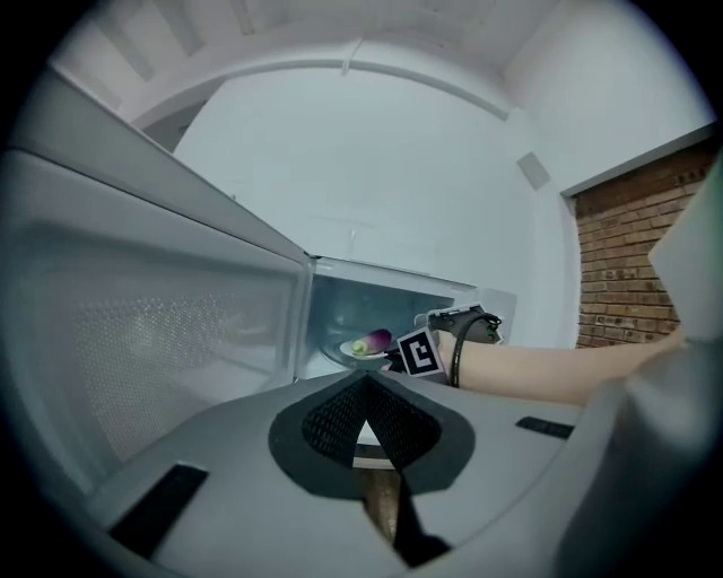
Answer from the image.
<question>which of pixel (321, 273) and pixel (304, 160) does the camera see from farther away</question>
<answer>Pixel (304, 160)</answer>
<question>what's the real distance pixel (438, 254) to pixel (280, 163)</question>
<answer>79.4 centimeters</answer>
<question>how far is pixel (348, 168) from pixel (306, 323) in real life</question>
<answer>66.1 centimeters</answer>
<question>Which is the closer of the two, pixel (306, 323) or pixel (280, 163)?</question>
<answer>Pixel (306, 323)</answer>
<question>Estimate the true distance between pixel (304, 160) and pixel (407, 152).</question>
<answer>46.9 centimeters</answer>
